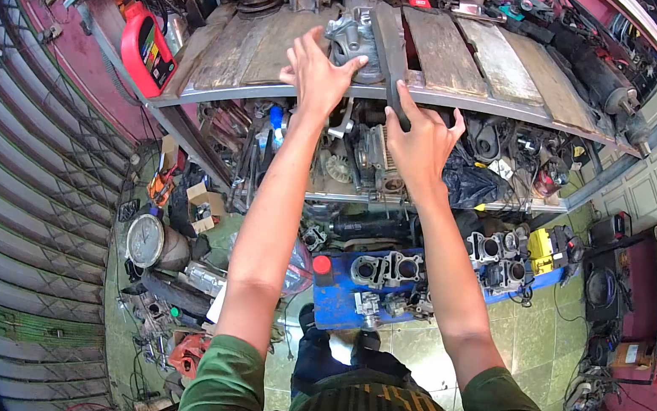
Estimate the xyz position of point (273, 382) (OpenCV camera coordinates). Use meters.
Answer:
(-0.315, 0.960, 1.164)

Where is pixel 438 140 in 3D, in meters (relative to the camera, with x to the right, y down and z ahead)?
(0.144, -0.085, 0.316)

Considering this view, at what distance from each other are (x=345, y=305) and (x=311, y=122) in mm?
689

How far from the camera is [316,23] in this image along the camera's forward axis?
558 mm

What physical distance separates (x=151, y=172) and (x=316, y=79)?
1852 millimetres

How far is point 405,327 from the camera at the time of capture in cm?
123.6

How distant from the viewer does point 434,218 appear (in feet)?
1.094

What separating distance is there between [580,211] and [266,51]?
7.457 ft

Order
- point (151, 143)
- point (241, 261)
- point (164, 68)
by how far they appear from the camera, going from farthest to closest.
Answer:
point (151, 143) > point (164, 68) > point (241, 261)

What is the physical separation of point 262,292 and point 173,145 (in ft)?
5.382

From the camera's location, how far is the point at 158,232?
118.9 centimetres

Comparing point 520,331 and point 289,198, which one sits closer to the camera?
point 289,198

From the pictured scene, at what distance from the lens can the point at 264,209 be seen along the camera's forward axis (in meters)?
0.329

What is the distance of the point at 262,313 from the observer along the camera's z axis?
0.947ft

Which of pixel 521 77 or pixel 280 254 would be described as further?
pixel 521 77

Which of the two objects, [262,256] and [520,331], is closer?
[262,256]

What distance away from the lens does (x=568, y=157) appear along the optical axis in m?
1.325

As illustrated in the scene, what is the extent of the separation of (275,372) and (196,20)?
166.3 cm

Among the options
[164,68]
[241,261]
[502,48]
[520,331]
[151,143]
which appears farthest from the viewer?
[151,143]

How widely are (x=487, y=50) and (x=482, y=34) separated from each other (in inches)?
3.84

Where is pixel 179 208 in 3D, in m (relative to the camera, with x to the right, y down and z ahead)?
(-1.008, 0.025, 1.560)

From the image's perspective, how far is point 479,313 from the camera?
11.81 inches

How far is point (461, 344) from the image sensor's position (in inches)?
11.82
